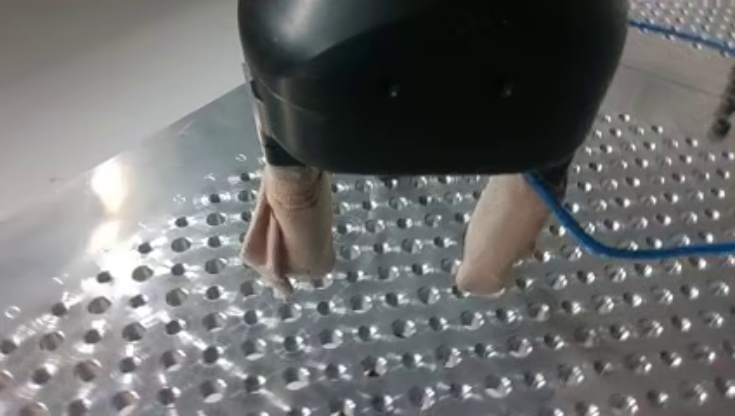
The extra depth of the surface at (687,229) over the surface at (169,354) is 6.4 cm.
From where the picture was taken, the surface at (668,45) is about 39.5 cm away.
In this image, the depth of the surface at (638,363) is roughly 20.0 cm.
